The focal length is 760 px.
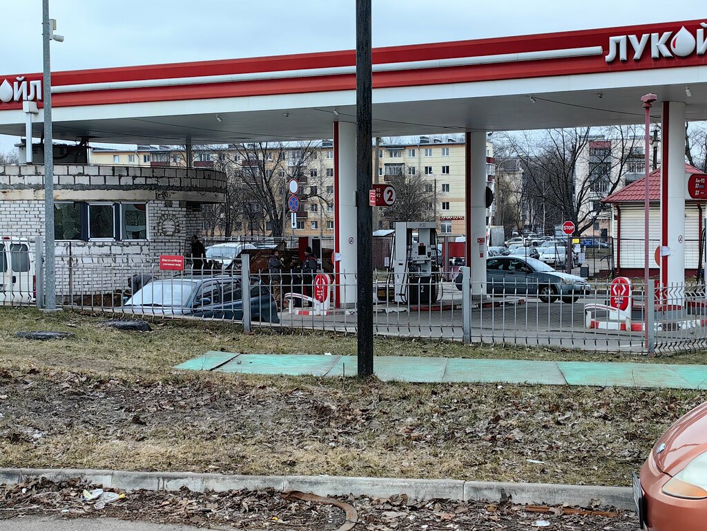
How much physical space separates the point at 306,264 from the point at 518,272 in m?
8.10

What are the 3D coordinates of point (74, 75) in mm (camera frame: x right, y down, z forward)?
(-7318, -4997, 19891)

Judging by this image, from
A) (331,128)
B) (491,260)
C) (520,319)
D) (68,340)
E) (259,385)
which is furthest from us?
(491,260)

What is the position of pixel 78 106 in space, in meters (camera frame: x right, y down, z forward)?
(-7.31, -4.23, 20.11)

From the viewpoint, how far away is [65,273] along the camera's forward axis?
19.1 metres

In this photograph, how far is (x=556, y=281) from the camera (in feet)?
83.9

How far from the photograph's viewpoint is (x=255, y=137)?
26.2m

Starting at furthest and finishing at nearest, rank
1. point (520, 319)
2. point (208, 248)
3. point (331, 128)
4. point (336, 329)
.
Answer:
point (208, 248)
point (331, 128)
point (520, 319)
point (336, 329)

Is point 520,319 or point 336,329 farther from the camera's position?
point 520,319

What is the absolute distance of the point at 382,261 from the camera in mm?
44844

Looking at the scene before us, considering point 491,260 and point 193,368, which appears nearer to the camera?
point 193,368

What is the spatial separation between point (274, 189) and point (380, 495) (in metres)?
58.9

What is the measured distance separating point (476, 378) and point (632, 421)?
2.85 m

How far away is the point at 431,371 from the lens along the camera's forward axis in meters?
10.8

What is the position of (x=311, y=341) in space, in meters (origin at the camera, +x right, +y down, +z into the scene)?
(-0.77, 1.39, 13.88)

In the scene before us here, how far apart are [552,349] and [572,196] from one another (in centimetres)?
3410

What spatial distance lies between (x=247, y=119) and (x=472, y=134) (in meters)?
6.99

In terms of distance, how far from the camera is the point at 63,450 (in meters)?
6.86

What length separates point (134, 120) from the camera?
68.4ft

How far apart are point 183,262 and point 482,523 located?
10991mm

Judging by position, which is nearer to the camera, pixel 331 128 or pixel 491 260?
pixel 331 128

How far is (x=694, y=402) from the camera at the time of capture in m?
8.42

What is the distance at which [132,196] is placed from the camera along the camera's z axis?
23250 mm
